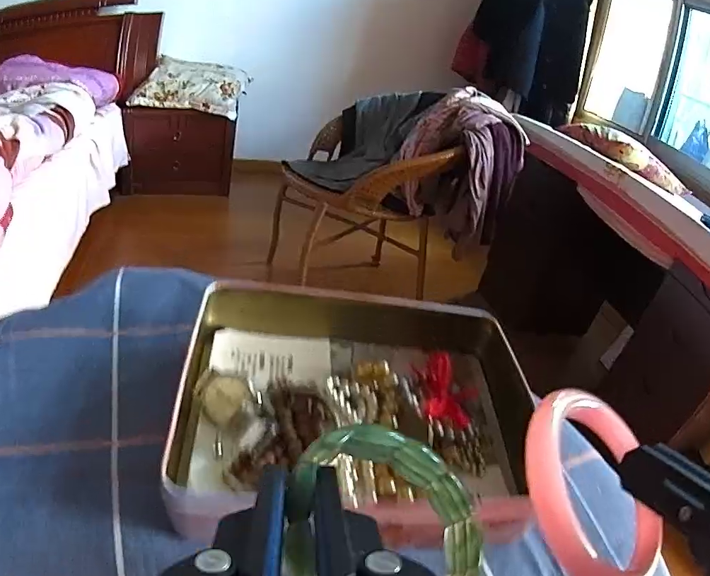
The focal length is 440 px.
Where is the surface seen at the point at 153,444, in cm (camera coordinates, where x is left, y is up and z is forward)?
(11.1, -8.4, 21.0)

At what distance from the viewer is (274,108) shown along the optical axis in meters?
2.18

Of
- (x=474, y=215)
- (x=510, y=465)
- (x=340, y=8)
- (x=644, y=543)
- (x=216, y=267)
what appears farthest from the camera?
(x=340, y=8)

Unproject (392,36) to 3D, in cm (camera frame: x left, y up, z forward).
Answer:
(-24.9, 141.7, 212.4)

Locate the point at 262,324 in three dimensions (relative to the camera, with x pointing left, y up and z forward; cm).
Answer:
(6.3, -2.4, 28.8)

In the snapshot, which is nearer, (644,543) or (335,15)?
(644,543)

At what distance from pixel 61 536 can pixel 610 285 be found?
6.031ft

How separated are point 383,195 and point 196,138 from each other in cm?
114.4

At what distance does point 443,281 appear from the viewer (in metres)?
1.76

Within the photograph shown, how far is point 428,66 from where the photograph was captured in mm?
2268

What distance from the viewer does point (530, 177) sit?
1475mm

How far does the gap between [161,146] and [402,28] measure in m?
1.44

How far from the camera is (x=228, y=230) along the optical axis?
68.80 inches

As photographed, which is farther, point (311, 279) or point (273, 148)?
point (273, 148)

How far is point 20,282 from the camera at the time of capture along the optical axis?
0.72 metres

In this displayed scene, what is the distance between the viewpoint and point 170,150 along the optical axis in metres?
1.80

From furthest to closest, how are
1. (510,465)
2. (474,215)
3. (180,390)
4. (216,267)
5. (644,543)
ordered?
(216,267) → (474,215) → (510,465) → (180,390) → (644,543)

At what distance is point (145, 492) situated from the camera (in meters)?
0.18

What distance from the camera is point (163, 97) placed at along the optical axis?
5.473ft

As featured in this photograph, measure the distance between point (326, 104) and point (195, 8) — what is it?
88.8 cm

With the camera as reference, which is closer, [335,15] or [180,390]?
[180,390]

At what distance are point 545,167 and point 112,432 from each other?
153.3 centimetres

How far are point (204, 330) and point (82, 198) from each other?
1.25 metres
